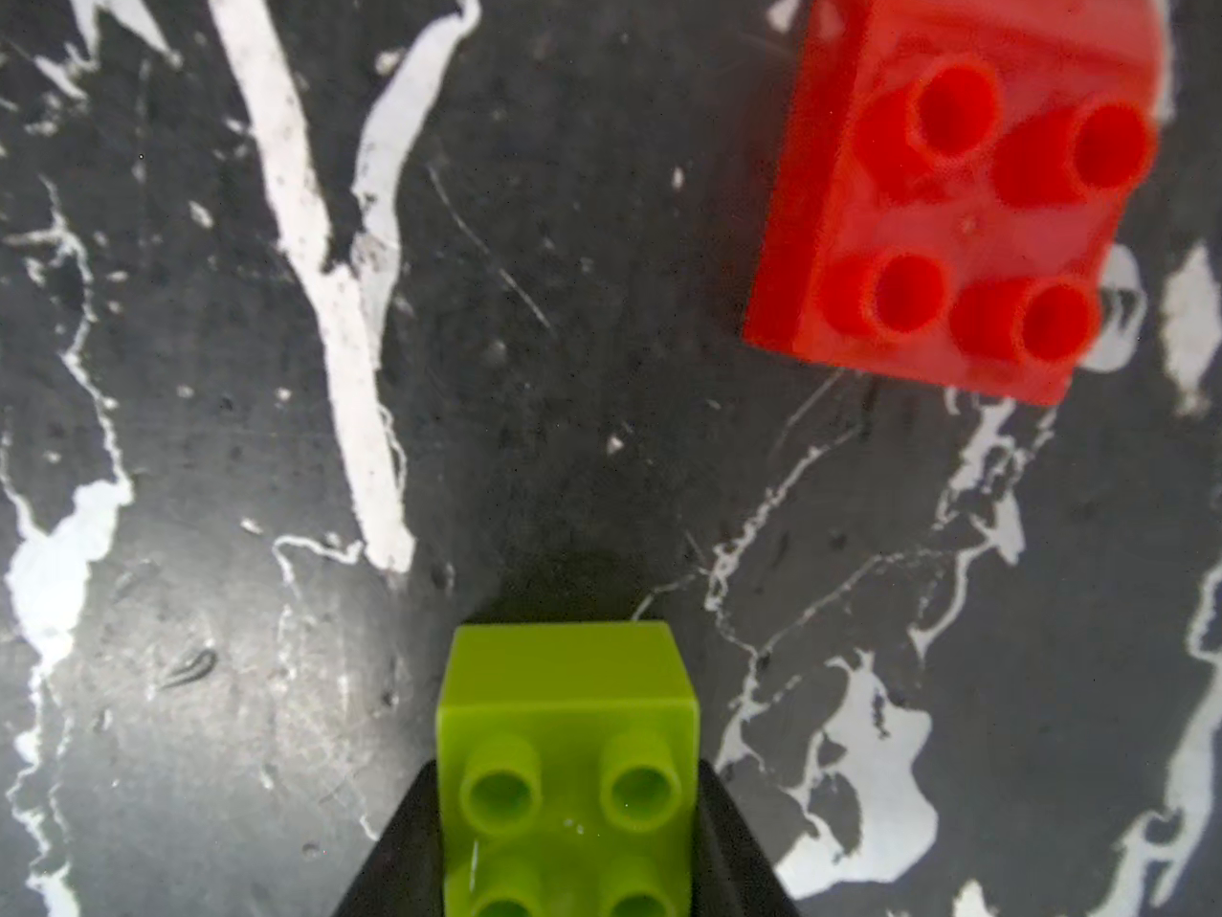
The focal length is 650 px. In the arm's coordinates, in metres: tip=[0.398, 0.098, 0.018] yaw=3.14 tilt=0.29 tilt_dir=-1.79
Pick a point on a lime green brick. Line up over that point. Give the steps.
Lime green brick: pixel (568, 709)
Where the gripper would land: (574, 796)
Error right in the picture ≈ -0.002 m
Error up in the picture ≈ 0.021 m
Picture right, in the arm's axes = (cos(yaw), sin(yaw)) = (cos(3.14), sin(3.14)) = (-1.000, 0.002)
Picture up, in the arm's axes = (-sin(yaw), cos(yaw)) = (-0.002, -1.000)
Move = error right * picture right + error up * picture up = -0.002 * (-1.000, 0.002) + 0.021 * (-0.002, -1.000) = (0.002, -0.021) m
Target = tip + move = (0.398, 0.098) + (0.002, -0.021) = (0.400, 0.077) m
Length of the move = sqrt(0.002^2 + (-0.021)^2) = 0.021 m
Lined up before the move (within 0.02 m)? 0.021 >= 0.02, so no
